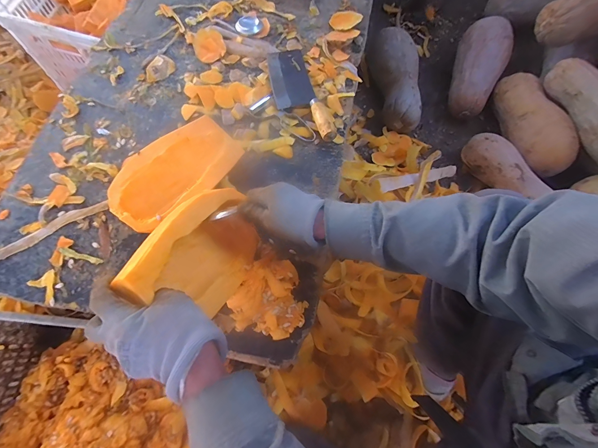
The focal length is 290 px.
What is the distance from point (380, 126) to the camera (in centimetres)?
98.1

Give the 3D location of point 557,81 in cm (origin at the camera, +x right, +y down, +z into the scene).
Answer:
(74.8, -41.4, 83.3)

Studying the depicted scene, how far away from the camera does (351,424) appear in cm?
66.1

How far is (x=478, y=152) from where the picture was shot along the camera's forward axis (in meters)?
0.83

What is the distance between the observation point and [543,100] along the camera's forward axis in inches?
33.39

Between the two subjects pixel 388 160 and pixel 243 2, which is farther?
pixel 388 160

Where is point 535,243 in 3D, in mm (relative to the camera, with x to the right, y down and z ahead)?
(215, 17, 262)

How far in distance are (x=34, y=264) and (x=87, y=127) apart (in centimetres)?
27.6

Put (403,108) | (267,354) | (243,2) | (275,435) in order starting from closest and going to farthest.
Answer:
(275,435), (267,354), (243,2), (403,108)

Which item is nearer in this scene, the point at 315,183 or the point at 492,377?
the point at 492,377

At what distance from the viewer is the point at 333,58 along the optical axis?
653 millimetres

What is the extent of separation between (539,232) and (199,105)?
23.64 inches

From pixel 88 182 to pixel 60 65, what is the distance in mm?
558

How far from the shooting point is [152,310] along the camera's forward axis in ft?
0.95

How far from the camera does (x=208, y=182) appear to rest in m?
0.49

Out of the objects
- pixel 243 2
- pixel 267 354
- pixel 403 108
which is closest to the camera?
pixel 267 354

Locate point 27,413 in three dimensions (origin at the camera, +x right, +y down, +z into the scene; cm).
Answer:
(-51.4, 35.8, 54.2)

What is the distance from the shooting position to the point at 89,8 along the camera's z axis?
0.79 m

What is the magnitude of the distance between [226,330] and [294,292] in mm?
128

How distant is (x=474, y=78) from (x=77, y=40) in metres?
1.14

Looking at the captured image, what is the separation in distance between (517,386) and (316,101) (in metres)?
0.56

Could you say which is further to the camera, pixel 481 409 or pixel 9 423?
pixel 9 423

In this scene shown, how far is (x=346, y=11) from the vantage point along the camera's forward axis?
69.7cm
